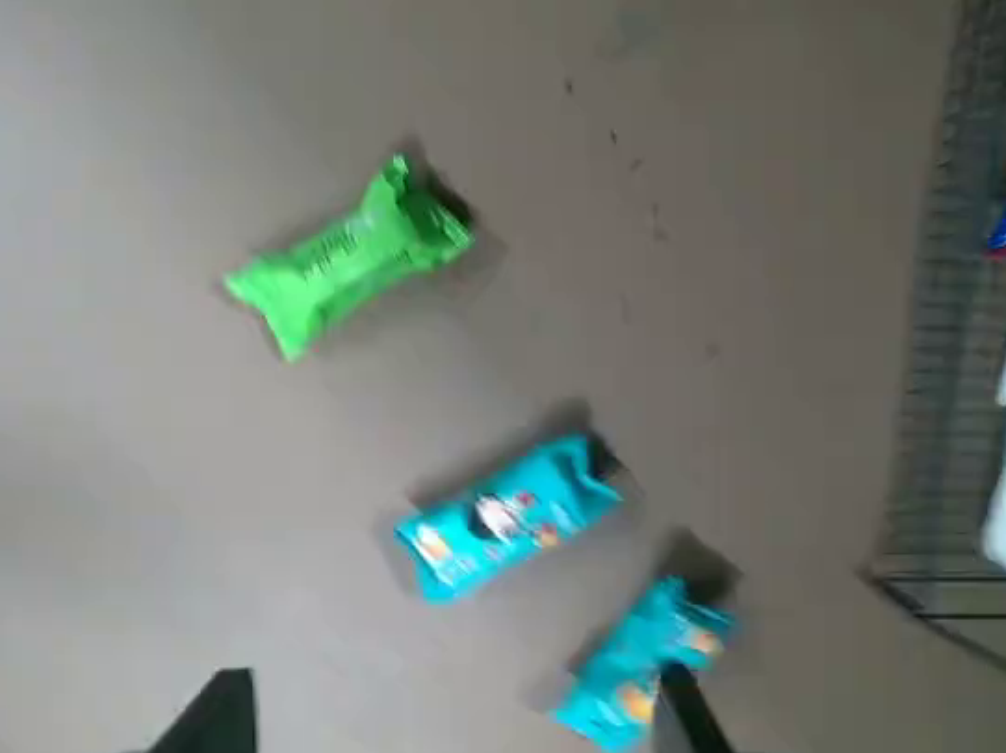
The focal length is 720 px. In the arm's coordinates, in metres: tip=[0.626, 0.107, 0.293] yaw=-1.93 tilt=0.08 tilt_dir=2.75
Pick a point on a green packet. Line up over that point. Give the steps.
Green packet: pixel (405, 232)
Going straight down, the gripper lands at: (488, 427)
Offset right in the picture ≈ -0.042 m
Offset up in the picture ≈ 0.112 m
Picture right, in the arm's axes = (cos(yaw), sin(yaw)) = (cos(-1.93), sin(-1.93)) = (-0.352, -0.936)
Picture up, in the arm's axes = (-sin(yaw), cos(yaw)) = (0.936, -0.352)
Move = offset right × picture right + offset up × picture up = -0.042 × (-0.352, -0.936) + 0.112 × (0.936, -0.352) = (0.120, 0.000) m
Goal = tip + move = (0.626, 0.107) + (0.120, 0.000) = (0.746, 0.107) m
Length of the move = √(0.120² + 0.000²) = 0.120 m
Already lined up (within 0.02 m)? 0.120 ≥ 0.02, so no
